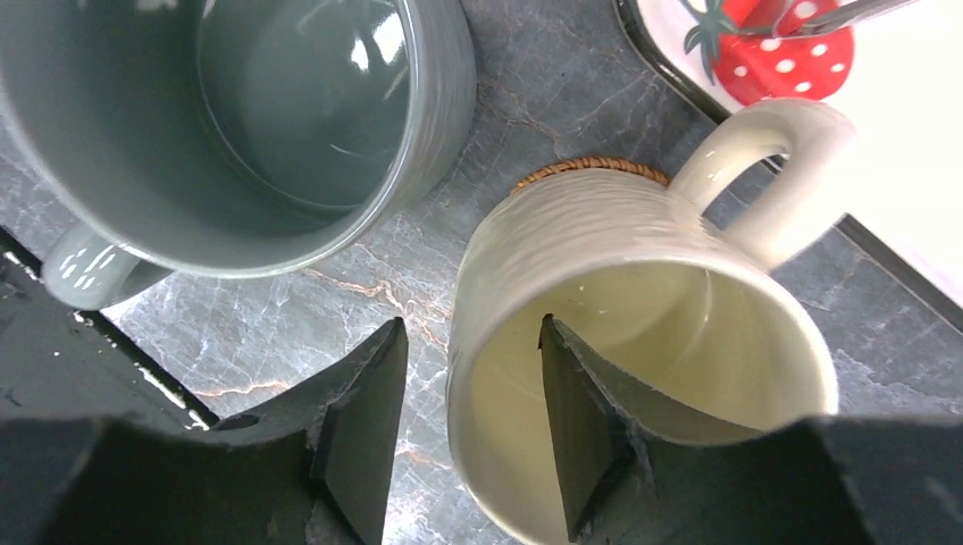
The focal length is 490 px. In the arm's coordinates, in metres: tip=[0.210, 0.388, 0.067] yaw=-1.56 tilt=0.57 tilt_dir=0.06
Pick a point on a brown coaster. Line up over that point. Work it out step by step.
Brown coaster: at (593, 161)
Spot straight below the gripper: (473, 329)
Offset right in the image ≈ 0.042 m
Offset up in the image ≈ 0.046 m
Image right, in the arm's axes = (cos(yaw), sin(yaw)) = (cos(-1.56), sin(-1.56)) = (0.011, -1.000)
Image up, in the arm's axes = (-sin(yaw), cos(yaw)) = (1.000, 0.011)
Move = offset right · image right + offset up · image up = 0.042 · (0.011, -1.000) + 0.046 · (1.000, 0.011) = (0.046, -0.041) m
New position = tip + move = (0.210, 0.388) + (0.046, -0.041) = (0.256, 0.347) m
Distance to move = √(0.046² + (-0.041)²) = 0.062 m
Lined up before the move (within 0.02 m)? 0.062 ≥ 0.02, so no
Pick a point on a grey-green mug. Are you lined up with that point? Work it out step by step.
Grey-green mug: at (235, 125)
Spot straight below the gripper: (473, 329)
Offset right in the image ≈ -0.090 m
Offset up in the image ≈ 0.059 m
Image right, in the arm's axes = (cos(yaw), sin(yaw)) = (cos(-1.56), sin(-1.56)) = (0.011, -1.000)
Image up, in the arm's axes = (-sin(yaw), cos(yaw)) = (1.000, 0.011)
Move = offset right · image right + offset up · image up = -0.090 · (0.011, -1.000) + 0.059 · (1.000, 0.011) = (0.058, 0.091) m
New position = tip + move = (0.210, 0.388) + (0.058, 0.091) = (0.268, 0.479) m
Distance to move = √(0.058² + 0.091²) = 0.108 m
Lined up (within 0.02 m)? 0.108 ≥ 0.02, so no
